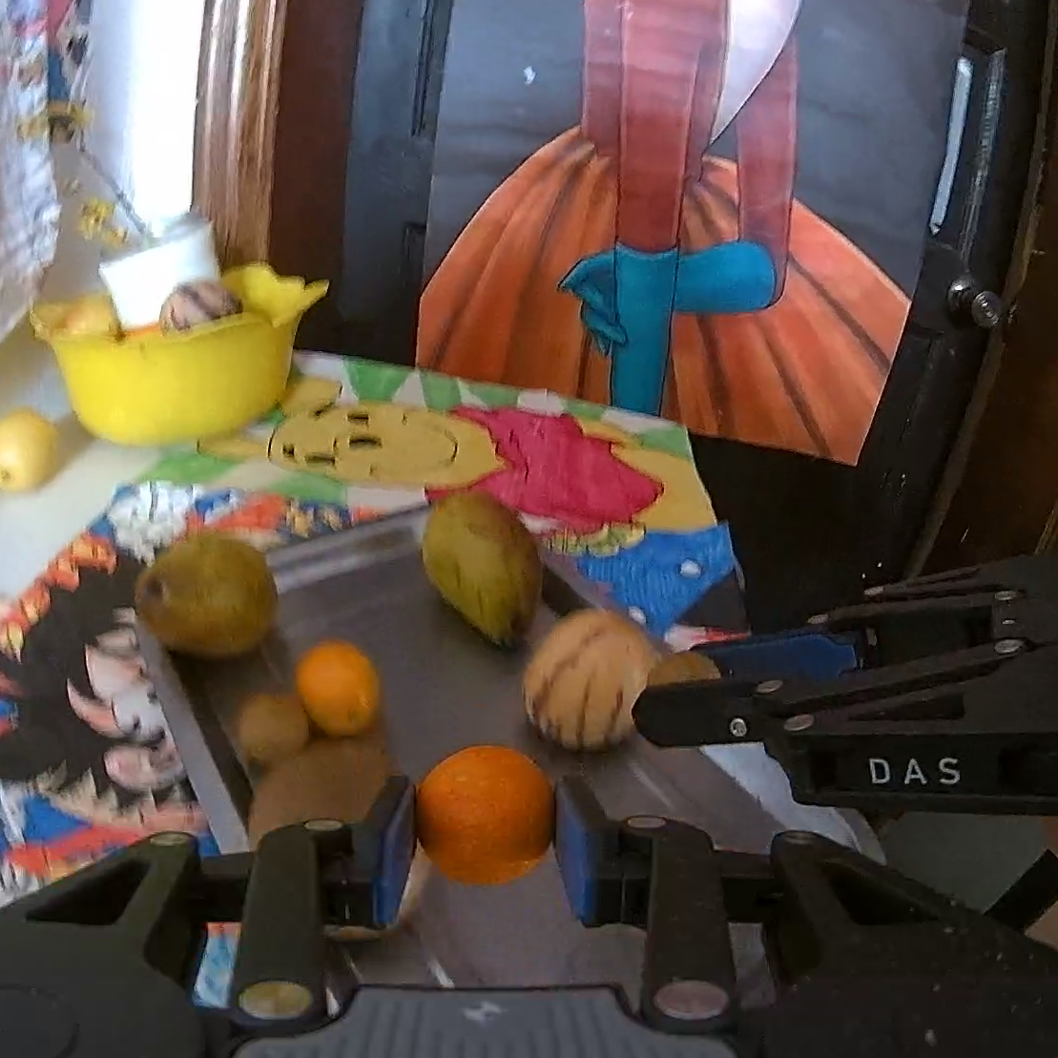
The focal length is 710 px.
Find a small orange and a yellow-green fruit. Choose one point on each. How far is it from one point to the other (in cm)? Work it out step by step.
Small orange: at (486, 806), depth ≈ 14.0 cm
Yellow-green fruit: at (480, 557), depth ≈ 30.6 cm
Offset in the image plane ≈ 6.5 cm
Depth offset = 30.6 - 14.0 = 16.6 cm
Distance = √(offset in the image plane² + depth offset²) = √(6.5² + 16.6²) = 17.8 cm
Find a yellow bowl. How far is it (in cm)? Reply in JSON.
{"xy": [152, 389], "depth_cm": 40.0}
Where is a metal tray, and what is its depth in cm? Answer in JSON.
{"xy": [359, 583], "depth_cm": 35.0}
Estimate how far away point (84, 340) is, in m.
0.365
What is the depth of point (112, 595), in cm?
32.3
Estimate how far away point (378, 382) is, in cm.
57.1
